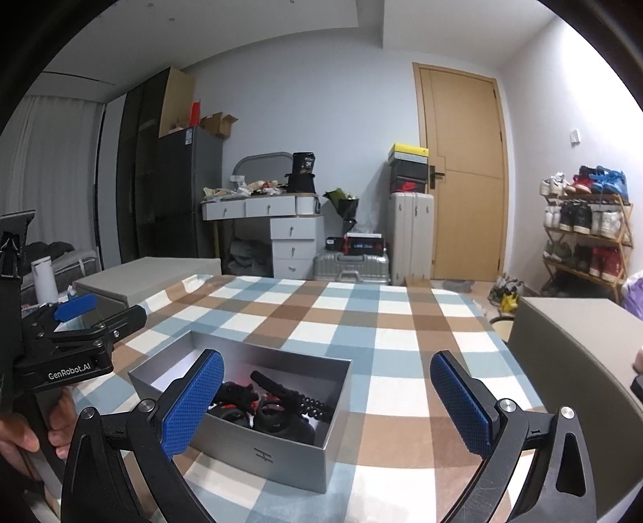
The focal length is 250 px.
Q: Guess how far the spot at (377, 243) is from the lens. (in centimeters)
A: 145.5 centimeters
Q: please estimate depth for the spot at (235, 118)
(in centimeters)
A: 192.0 centimeters
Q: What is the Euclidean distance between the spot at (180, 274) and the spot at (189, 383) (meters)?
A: 0.564 meters
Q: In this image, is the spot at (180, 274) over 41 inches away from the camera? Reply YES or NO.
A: NO
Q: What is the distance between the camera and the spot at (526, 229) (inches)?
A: 64.2 inches
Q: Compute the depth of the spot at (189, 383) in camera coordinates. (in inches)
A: 3.1 inches
